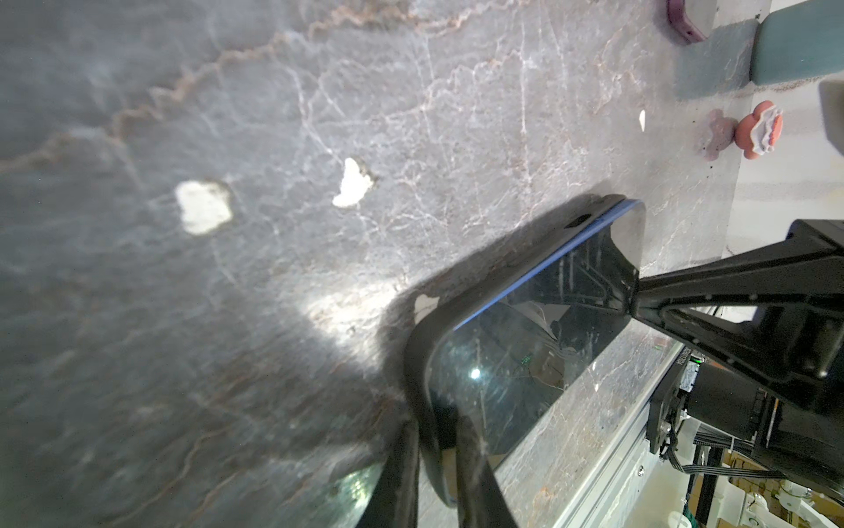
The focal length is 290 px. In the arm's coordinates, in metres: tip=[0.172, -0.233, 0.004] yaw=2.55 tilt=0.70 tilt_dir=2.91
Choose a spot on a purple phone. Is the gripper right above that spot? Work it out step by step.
Purple phone: pixel (693, 19)
Where the gripper would land: (429, 430)
Gap right in the picture ~ 0.207 m
Gap up in the picture ~ 0.165 m
Picture right, in the arm's axes = (cos(yaw), sin(yaw)) = (cos(2.55), sin(2.55)) = (-0.830, 0.558)
Picture up, in the arm's axes = (-sin(yaw), cos(yaw)) = (-0.558, -0.830)
Move = gap right * picture right + gap up * picture up = 0.207 * (-0.830, 0.558) + 0.165 * (-0.558, -0.830) = (-0.264, -0.021) m
New position = tip + move = (0.172, -0.233) + (-0.264, -0.021) = (-0.092, -0.254) m
Length of the move = sqrt((-0.264)**2 + (-0.021)**2) = 0.265 m
Lined up (within 0.02 m)? 0.265 >= 0.02, so no
